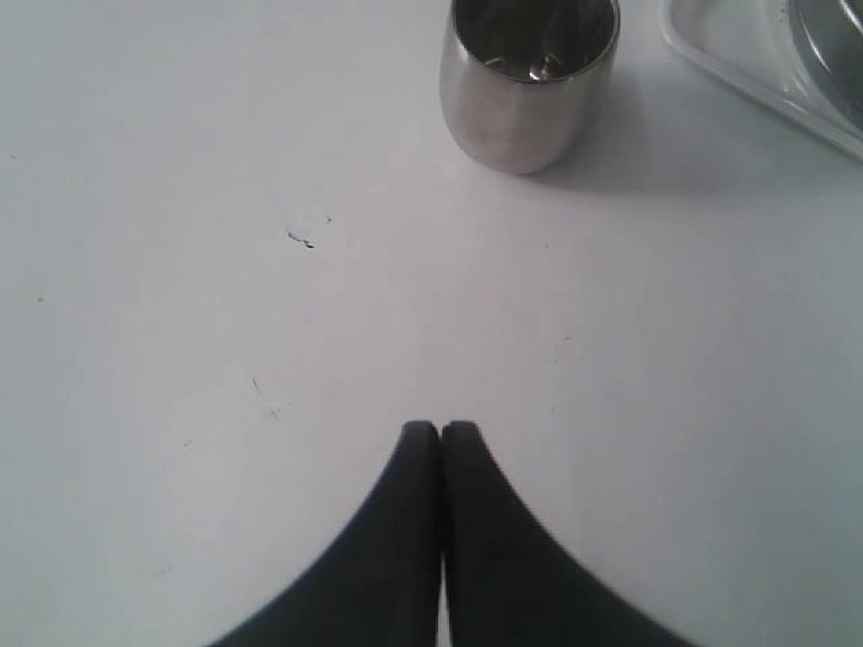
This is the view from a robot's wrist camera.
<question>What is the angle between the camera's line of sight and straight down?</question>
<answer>Approximately 20°.</answer>
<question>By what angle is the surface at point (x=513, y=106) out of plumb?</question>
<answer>Approximately 3°.</answer>
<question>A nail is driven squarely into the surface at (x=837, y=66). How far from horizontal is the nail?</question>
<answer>Approximately 11°.</answer>
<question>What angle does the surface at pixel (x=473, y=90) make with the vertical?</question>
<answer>Approximately 3°.</answer>
